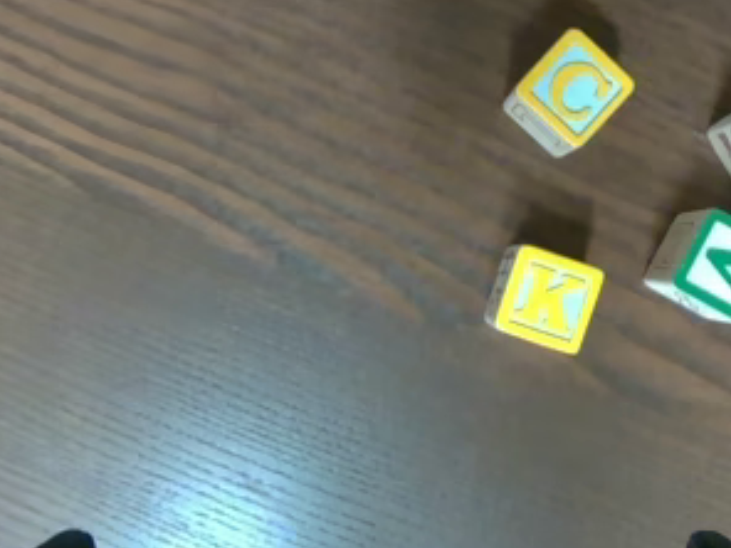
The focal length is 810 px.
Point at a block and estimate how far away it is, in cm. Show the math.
Pixel: (569, 95)
Endpoints: (536, 64), (601, 125)
Apparent span = √((601 - 536)² + (125 - 64)²) = 89 px
Physical span ≈ 3.0 cm
Distance from the camera = focal length × physical span / apparent span = 810 × 3.0 / 89 = 27.3 cm
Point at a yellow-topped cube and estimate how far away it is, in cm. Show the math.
Pixel: (549, 285)
Endpoints: (498, 283), (592, 314)
Apparent span = √((592 - 498)² + (314 - 283)²) = 99 px
Physical span ≈ 3.3 cm
Distance from the camera = focal length × physical span / apparent span = 810 × 3.3 / 99 = 27.0 cm
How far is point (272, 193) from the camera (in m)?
0.298
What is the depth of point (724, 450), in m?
0.303
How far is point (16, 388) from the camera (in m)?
0.300
